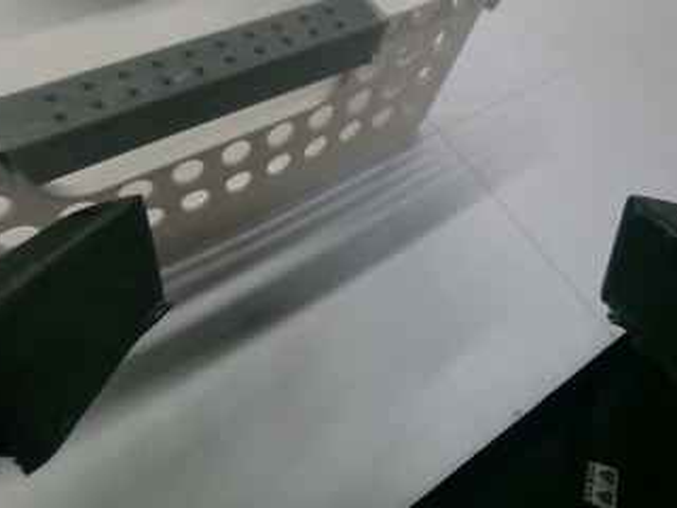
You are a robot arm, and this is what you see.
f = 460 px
what depth is the surface at <151, 214> at
Answer:
13.5cm.
What's the straight distance from the surface at <151, 214> over to the surface at <553, 365>?
Answer:
14.1cm.
How far back from the lens is the surface at <472, 479>?
Answer:
13.8cm.
I need to know: is the surface at <22, 263> over 13cm from the camera? (Y/N)
Answer:
N.
